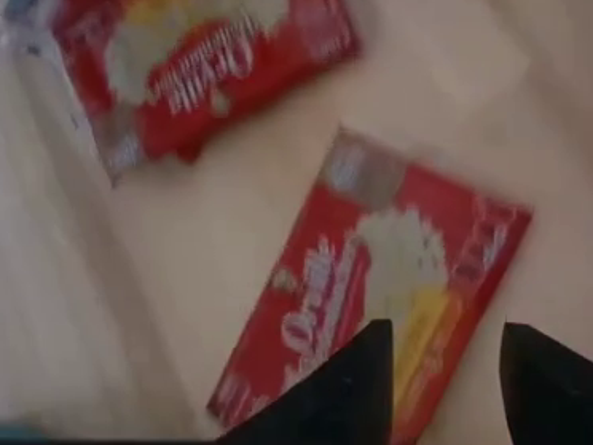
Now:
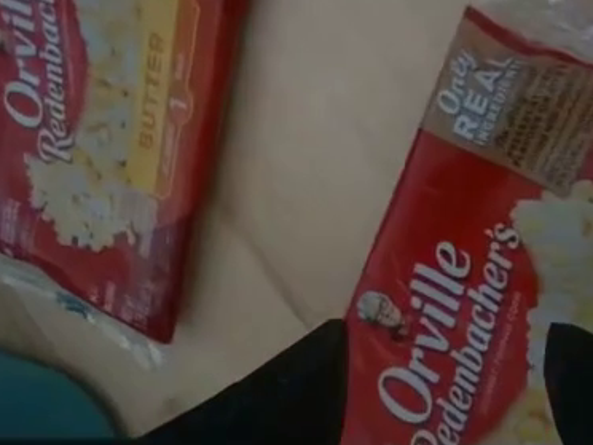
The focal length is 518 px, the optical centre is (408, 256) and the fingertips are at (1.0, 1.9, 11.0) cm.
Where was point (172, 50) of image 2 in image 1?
[435, 328]
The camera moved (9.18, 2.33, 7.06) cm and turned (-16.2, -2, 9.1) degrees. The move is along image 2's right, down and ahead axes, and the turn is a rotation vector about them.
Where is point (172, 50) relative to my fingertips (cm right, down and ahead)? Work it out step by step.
Match in image 1: (435, 328)
Lens distortion: small
Corrected for the turn = (435, 328) rotated by (16.2, 2, -9.1) degrees = (453, 174)
Parallax in x = 453 - 172 = 281 px
Pixels from centre = 453 - 408 = 45 px
Depth = (focal length * move right - pixels from centre * move ahead) / parallax = (518 * 9.18 - 45 * 7.06) / 281 = (4755.24 - 317.7) / 281 = 4437.54 / 281 = 15.8 cm
Right of the camera: about -7.3 cm
Down from the camera: about -6.4 cm
Offset = (right, down, depth) - fingertips = (-7.3, -6.4, 15.8) - (1.0, 1.9, 11.0) = (-8.3, -8.3, 4.8) cm
Would closing now pinch that exact spot? no
